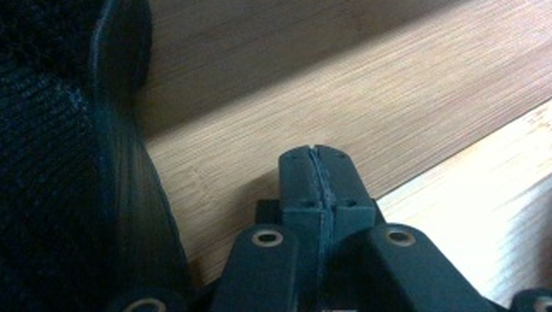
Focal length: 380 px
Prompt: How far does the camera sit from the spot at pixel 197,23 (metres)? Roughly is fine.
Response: Close to 0.17 metres.

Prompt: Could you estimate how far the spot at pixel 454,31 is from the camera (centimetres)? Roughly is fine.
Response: Roughly 16 centimetres.

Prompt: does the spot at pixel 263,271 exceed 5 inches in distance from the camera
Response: Nope

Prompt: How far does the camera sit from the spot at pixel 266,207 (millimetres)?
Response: Depth: 87 millimetres.

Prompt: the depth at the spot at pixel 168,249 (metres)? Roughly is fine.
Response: The spot at pixel 168,249 sits about 0.09 metres away.

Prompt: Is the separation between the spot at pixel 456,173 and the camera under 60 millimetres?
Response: Nope

